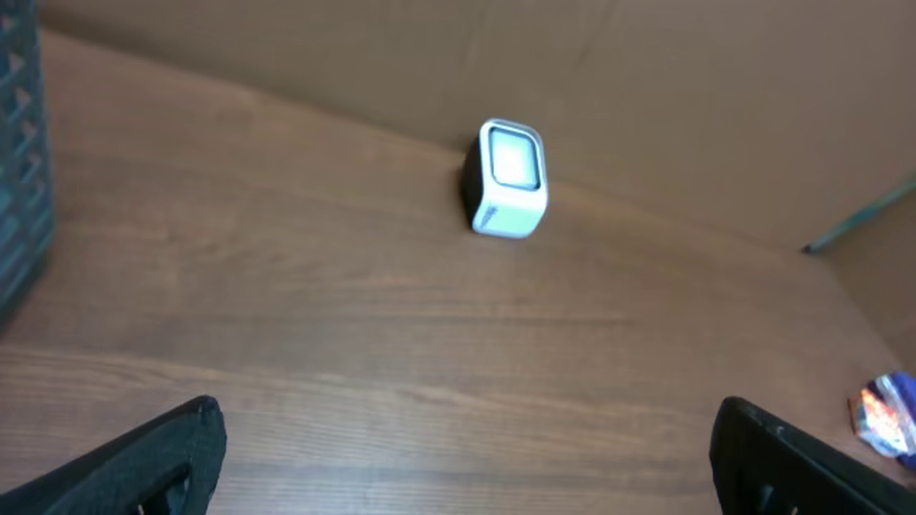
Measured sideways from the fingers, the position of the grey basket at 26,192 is 0.264 m to the left.
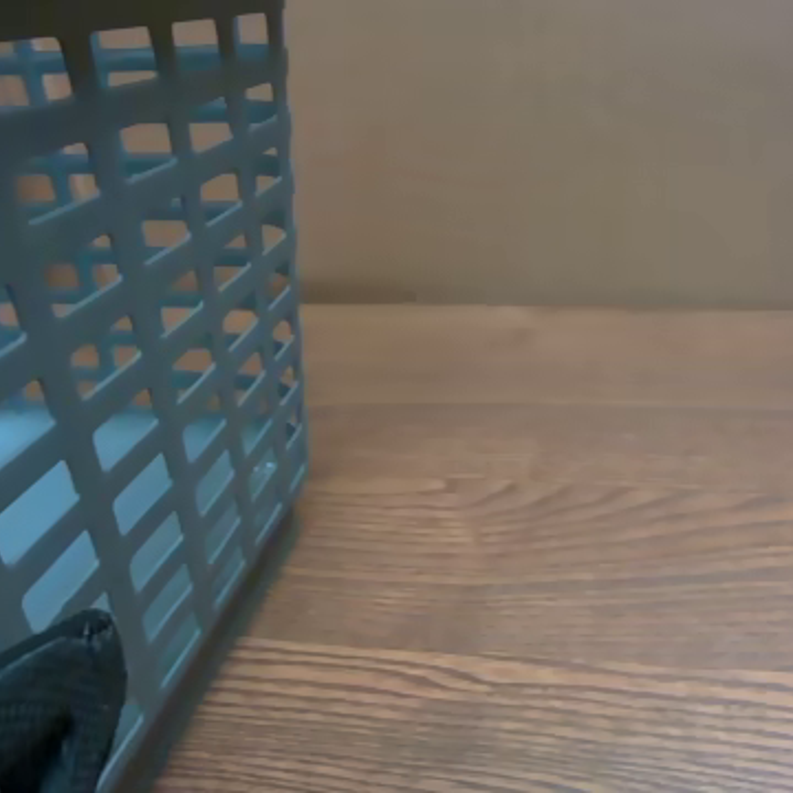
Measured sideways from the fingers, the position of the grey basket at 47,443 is 0.103 m to the left.
